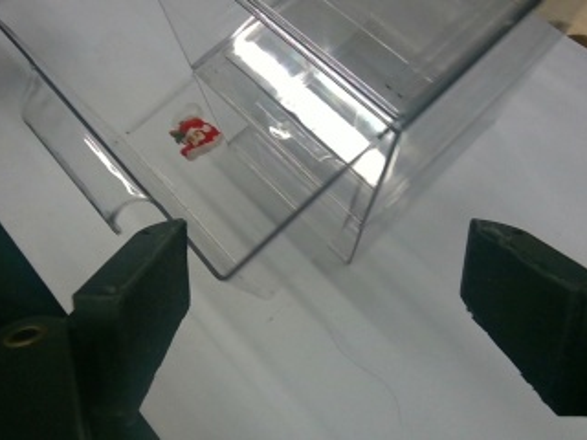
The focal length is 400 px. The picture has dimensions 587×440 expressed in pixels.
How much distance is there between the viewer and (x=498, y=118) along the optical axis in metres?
0.351

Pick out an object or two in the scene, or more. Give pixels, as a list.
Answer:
- clear box (314,138)

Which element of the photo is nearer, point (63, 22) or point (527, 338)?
point (527, 338)

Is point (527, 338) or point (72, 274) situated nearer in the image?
point (527, 338)

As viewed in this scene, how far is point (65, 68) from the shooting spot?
16.14 inches

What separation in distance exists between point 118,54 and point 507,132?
38.5 cm

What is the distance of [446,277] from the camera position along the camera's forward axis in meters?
0.315

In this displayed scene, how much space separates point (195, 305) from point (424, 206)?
0.207 meters

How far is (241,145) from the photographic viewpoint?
0.364 m

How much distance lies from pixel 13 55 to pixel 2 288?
24.2 centimetres

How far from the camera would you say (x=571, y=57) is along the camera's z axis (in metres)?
0.362

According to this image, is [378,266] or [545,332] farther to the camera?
[378,266]

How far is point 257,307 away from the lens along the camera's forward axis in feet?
1.053

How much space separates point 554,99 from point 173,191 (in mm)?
348

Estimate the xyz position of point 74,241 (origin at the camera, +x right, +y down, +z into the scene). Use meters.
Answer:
(-0.194, 0.019, 0.348)

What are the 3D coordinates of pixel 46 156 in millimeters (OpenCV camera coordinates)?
(-237, -61, 376)

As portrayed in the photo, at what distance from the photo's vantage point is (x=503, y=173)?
33.5cm

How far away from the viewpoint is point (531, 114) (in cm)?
34.9
